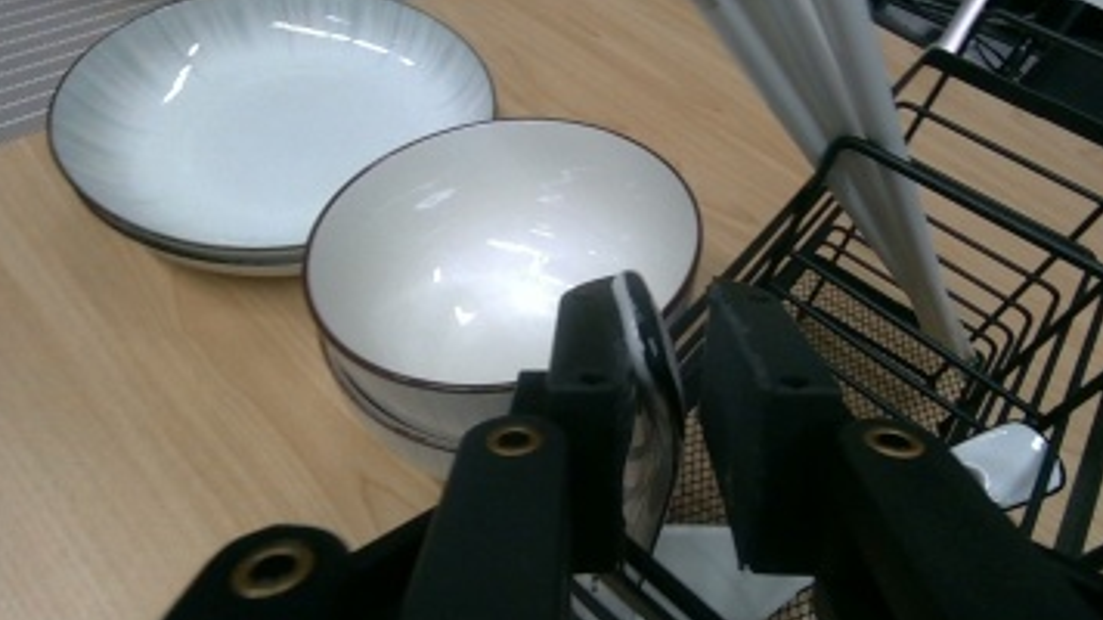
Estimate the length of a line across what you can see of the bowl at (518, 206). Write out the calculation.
Physical size: about 11.6 cm
Edges: (331, 362), (653, 152)
Size in the image = sqrt((653 - 331)^2 + (362 - 152)^2) = 384 px
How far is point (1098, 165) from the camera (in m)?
0.42
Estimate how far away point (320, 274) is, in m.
0.19
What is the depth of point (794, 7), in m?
0.12
